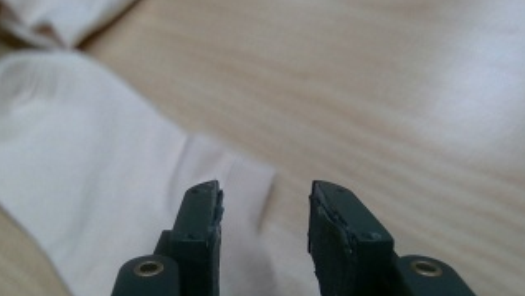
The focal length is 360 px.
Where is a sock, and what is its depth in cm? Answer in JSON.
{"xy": [78, 159], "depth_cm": 17.2}
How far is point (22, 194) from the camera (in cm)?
16.3
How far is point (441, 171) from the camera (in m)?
0.159
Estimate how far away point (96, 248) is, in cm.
14.7
